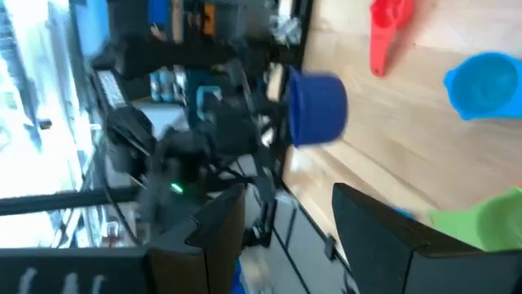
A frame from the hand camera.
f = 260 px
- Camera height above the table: 35.2 cm
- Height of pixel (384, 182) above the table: 0.0 cm
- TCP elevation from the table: 30.2 cm
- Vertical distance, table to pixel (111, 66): 41.2 cm
